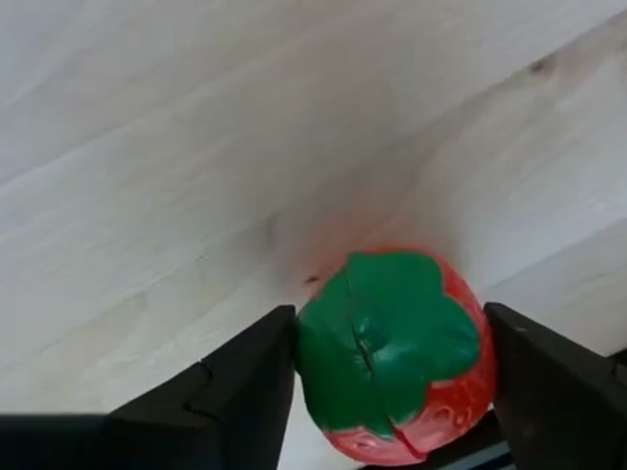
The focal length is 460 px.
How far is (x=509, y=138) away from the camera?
0.319ft

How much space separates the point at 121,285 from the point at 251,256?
3.3 cm

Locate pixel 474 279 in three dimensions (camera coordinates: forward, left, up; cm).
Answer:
(11.4, -4.1, -1.2)

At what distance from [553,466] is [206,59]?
93 mm

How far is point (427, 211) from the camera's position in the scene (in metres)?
0.105

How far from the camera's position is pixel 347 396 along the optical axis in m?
0.082

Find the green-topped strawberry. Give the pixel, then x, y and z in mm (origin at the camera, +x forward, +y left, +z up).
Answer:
(394, 355), at (80, -15, -21)

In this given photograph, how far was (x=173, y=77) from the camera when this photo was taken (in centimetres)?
9.0

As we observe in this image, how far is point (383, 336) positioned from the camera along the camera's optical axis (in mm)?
81

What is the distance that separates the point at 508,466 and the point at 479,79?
4.98 inches

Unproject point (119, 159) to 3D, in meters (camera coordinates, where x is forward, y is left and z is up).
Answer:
(0.097, 0.040, 0.016)

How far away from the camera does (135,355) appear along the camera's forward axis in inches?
4.77

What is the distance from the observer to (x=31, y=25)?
0.085 metres

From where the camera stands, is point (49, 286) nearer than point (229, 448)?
No

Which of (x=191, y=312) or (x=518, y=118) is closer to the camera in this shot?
(x=518, y=118)

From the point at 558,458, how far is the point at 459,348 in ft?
0.074

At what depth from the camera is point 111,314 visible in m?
0.115

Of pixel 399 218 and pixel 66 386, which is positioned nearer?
pixel 399 218
